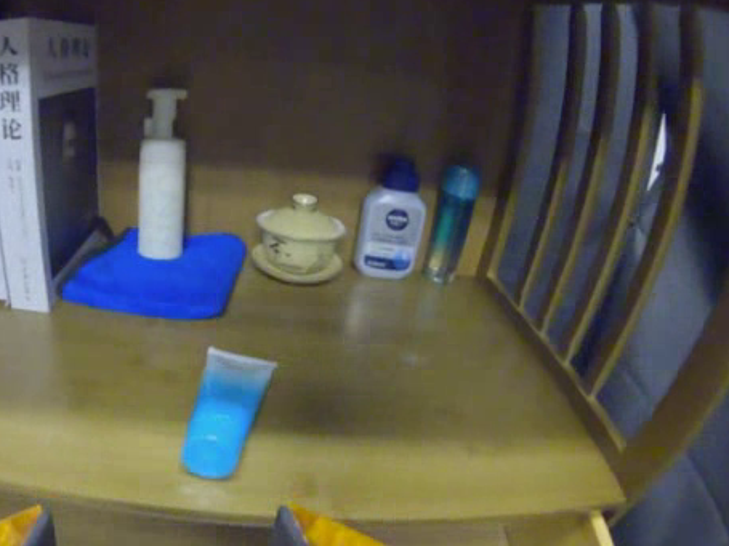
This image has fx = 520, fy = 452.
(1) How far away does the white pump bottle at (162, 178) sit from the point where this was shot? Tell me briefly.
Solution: Roughly 17.4 in.
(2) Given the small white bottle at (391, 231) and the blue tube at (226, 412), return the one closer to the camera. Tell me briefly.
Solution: It's the blue tube.
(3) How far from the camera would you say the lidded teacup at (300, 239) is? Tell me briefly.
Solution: The lidded teacup at (300, 239) sits about 17.9 in away.
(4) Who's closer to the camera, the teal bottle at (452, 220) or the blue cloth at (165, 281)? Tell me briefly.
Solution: The blue cloth is closest.
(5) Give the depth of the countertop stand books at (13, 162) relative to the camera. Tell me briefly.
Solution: Maybe 11.8 in.
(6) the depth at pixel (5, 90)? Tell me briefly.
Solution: 10.8 in.
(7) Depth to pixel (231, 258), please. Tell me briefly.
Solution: 19.2 in.
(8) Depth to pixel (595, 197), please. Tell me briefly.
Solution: 15.2 in.
